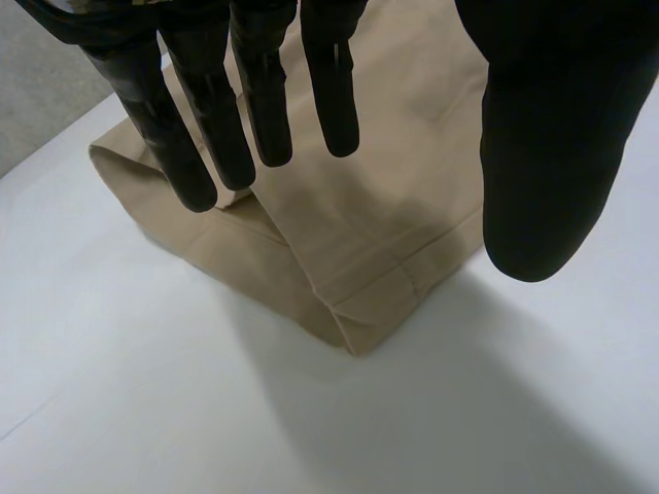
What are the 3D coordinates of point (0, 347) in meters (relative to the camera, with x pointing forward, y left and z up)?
(0.330, 0.272, -0.080)

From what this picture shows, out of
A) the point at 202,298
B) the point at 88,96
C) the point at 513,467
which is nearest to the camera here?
the point at 513,467

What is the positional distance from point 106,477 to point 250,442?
99 millimetres

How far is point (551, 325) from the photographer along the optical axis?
0.236m

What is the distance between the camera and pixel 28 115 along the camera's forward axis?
1.938ft

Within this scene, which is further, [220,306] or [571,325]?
[220,306]

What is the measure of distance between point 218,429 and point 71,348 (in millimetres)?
151

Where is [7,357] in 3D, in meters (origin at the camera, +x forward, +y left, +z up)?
(0.323, 0.260, -0.087)

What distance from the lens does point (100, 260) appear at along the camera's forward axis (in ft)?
1.178

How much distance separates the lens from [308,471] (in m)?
0.224

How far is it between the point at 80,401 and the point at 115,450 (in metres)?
0.051

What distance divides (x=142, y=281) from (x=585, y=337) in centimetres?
31.9

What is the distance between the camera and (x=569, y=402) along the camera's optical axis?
21.2 centimetres

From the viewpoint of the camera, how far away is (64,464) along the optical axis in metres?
0.264

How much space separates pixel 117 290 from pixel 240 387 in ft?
0.489

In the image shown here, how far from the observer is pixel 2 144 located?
59.3 centimetres

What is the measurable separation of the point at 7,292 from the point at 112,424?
0.623 feet

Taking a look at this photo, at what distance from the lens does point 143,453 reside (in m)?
0.254

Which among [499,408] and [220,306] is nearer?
[499,408]

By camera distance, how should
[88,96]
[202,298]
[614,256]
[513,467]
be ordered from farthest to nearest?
[88,96] → [202,298] → [614,256] → [513,467]

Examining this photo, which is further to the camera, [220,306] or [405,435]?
[220,306]

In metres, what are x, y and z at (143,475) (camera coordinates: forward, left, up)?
(0.247, 0.115, -0.139)

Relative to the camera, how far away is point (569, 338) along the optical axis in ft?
0.754
